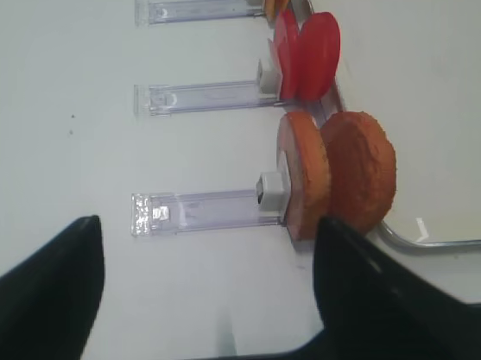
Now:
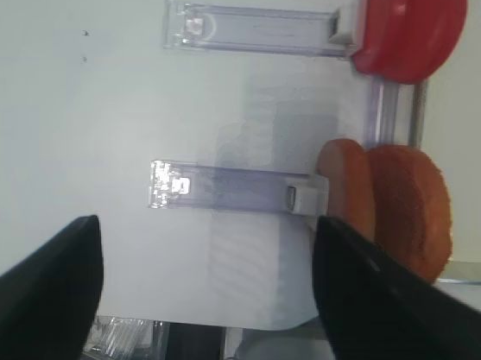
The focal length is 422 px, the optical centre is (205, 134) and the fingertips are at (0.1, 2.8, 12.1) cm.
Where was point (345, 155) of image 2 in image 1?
[294, 124]
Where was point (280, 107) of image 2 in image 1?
[236, 145]
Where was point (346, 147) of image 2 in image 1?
[294, 118]
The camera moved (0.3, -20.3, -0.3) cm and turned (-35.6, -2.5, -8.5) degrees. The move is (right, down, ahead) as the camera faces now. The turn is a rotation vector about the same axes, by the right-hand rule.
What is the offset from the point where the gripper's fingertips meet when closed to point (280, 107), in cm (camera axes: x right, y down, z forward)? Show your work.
In image 1: (236, 145)
Lens distortion: small
With the camera's turn undone = (236, 145) rotated by (35.6, 2.5, 8.5) degrees = (284, -144)
Disparity in y = -144 - 107 = -251 px
Pixels from centre = -144 - 134 = -278 px
Depth = (focal length × move down - pixels from centre × move ahead) / disparity = (422 × (-20.3) - (-278) × (-0.3)) / (-251) = (-8566.6 - 83.4) / (-251) = -8650 / (-251) = 34.5 cm
Right of the camera = (x - centre x) × depth / focal length = (280 - 205) × 34.5 / 422 = 6.1 cm
Down from the camera = (y - centre y) × depth / focal length = (107 - 134) × 34.5 / 422 = -2.2 cm
Offset = (right, down, depth) - fingertips = (6.1, -2.2, 34.5) - (0.1, 2.8, 12.1) = (6.0, -5.0, 22.4) cm
Between the fingers? no
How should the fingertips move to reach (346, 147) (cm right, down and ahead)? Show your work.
In image 1: (294, 118)
Lens distortion: small
With the camera's turn undone = (294, 118) rotated by (35.6, 2.5, 8.5) degrees = (364, -173)
Disparity in y = -173 - 147 = -320 px
Pixels from centre = -173 - 134 = -307 px
Depth = (focal length × move down - pixels from centre × move ahead) / disparity = (422 × (-20.3) - (-307) × (-0.3)) / (-320) = (-8566.6 - 92.1) / (-320) = -8658.7 / (-320) = 27.1 cm
Right of the camera = (x - centre x) × depth / focal length = (346 - 205) × 27.1 / 422 = 9.1 cm
Down from the camera = (y - centre y) × depth / focal length = (147 - 134) × 27.1 / 422 = 0.8 cm
Offset = (right, down, depth) - fingertips = (9.1, 0.8, 27.1) - (0.1, 2.8, 12.1) = (9.0, -2.0, 15.0) cm
Between the fingers? no
